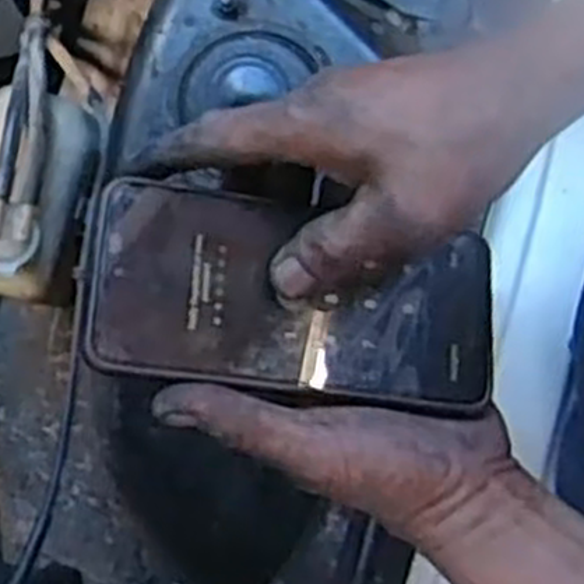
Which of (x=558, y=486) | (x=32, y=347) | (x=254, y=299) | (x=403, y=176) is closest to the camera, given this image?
(x=403, y=176)

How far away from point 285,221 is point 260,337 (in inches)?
1.97

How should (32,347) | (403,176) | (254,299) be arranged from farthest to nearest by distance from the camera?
(32,347) → (254,299) → (403,176)

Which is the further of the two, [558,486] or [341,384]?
[558,486]

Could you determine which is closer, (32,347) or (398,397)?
(398,397)

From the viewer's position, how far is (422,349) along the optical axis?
45.6 cm

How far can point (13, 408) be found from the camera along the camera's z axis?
0.82m

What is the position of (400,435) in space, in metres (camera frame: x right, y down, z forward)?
(0.042, 0.055, 0.436)

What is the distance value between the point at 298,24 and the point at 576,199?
17.8 cm

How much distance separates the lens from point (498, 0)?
0.60m

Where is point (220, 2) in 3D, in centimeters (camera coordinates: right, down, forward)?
(-4.0, -16.0, 59.8)

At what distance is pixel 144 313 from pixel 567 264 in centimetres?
26.6

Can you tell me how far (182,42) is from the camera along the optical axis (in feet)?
1.99

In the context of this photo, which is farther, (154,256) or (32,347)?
(32,347)

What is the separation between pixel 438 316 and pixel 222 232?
0.10 meters

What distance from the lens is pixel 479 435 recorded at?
1.493 feet

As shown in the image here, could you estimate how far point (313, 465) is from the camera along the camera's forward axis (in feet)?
1.38

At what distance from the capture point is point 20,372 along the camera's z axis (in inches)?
32.06

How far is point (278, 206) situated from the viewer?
45.4 centimetres

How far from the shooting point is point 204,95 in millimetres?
591

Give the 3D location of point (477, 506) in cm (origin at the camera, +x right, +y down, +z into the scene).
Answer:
(7.2, 8.3, 44.1)

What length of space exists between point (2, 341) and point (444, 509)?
1.551 ft
